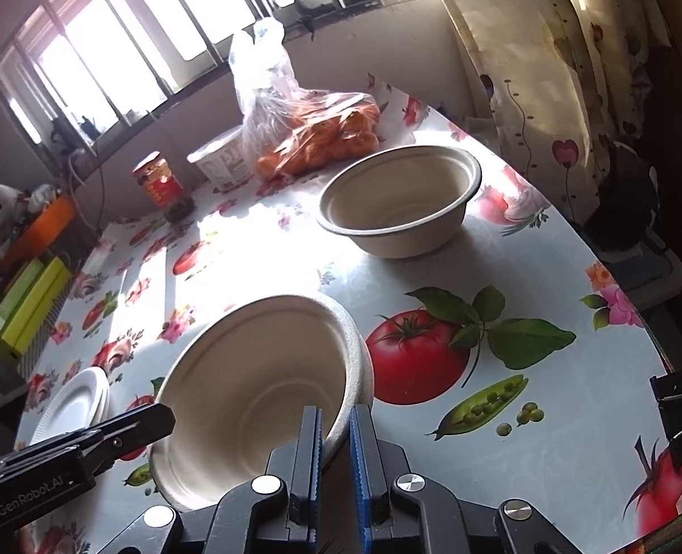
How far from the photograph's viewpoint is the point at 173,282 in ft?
1.363

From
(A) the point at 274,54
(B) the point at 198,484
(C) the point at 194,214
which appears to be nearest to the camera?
(B) the point at 198,484

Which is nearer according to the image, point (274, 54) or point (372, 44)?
point (274, 54)

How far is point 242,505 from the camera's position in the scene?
0.062 metres

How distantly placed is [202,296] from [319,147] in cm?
25.8

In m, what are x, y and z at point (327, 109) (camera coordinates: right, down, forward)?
(-0.017, -0.246, 0.467)

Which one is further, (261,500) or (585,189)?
(585,189)

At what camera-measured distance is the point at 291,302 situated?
192mm

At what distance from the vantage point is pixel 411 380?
0.618 feet

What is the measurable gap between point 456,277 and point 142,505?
287 millimetres

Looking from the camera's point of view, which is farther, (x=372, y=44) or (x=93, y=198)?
(x=93, y=198)

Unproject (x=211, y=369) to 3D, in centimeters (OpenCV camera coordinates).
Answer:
(-8.0, 5.6, 19.8)

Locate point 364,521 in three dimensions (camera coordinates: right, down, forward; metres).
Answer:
(0.006, 0.054, 0.063)

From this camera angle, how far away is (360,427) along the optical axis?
9.9cm

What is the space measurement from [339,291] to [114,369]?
0.287 metres

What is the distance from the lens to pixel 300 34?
59.3 centimetres

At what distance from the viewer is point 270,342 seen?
0.203 metres

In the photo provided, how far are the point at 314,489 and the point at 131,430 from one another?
11.9cm

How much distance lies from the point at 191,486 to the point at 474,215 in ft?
0.915

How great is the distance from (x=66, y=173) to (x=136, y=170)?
1.429 feet

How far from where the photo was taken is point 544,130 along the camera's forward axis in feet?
1.327

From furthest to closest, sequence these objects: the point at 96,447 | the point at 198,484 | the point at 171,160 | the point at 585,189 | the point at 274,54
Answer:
the point at 171,160, the point at 585,189, the point at 274,54, the point at 198,484, the point at 96,447

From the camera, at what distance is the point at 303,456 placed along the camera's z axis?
0.279 ft
